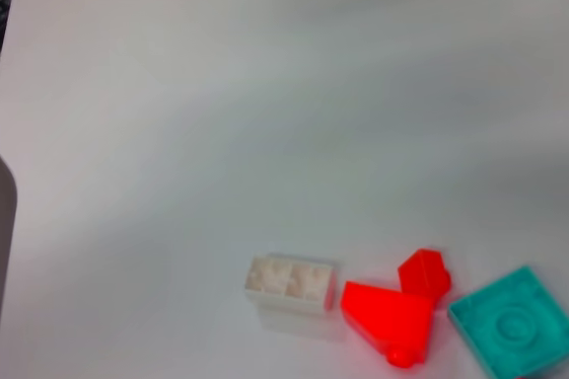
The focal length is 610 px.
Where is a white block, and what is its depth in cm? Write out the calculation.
Position in the image: (291, 284)
Opposite edges: (246, 277), (335, 289)
Apparent size = √((335 − 246)² + (289 − 277)²) = 90 px
Physical size ≈ 3.3 cm
Depth = focal length × physical size ÷ apparent size = 610 × 3.3 ÷ 90 = 22.4 cm
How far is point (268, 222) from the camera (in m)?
0.252
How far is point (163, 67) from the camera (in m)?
0.317
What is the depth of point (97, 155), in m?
0.292
